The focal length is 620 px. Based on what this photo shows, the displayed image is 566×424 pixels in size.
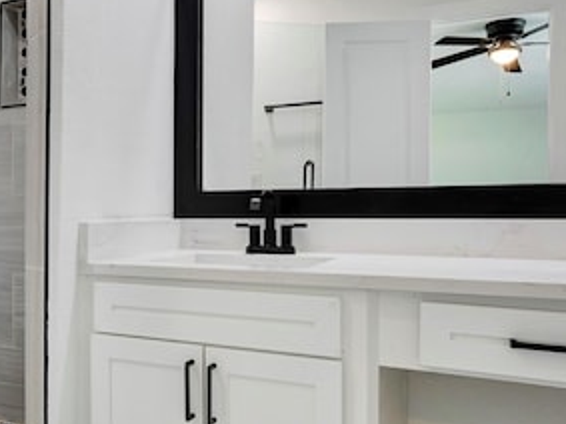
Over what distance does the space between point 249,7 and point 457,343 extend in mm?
1319

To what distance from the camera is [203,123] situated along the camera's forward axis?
220 centimetres

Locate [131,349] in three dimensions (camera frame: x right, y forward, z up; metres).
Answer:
(-0.41, 1.62, -0.37)

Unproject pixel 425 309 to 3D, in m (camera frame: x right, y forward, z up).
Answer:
(0.30, 1.43, -0.21)

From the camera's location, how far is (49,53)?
163cm

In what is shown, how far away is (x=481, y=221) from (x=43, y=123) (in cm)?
129

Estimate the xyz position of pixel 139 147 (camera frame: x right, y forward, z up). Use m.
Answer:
(-0.48, 2.00, 0.22)

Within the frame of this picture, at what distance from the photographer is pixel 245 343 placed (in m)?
1.53

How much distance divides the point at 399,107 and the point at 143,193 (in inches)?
33.8

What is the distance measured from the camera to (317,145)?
82.3 inches

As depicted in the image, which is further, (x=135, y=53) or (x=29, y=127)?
(x=135, y=53)

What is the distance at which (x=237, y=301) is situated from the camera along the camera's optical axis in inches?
60.5

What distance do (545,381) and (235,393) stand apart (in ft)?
2.18

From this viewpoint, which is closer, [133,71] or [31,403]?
[31,403]

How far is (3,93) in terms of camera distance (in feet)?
8.01

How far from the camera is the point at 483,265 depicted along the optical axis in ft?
5.70

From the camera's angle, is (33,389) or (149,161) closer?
(33,389)

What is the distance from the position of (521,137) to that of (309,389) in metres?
0.97

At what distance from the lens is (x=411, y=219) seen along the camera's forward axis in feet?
6.53

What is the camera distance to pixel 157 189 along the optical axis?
6.91 ft

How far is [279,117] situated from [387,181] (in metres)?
0.41
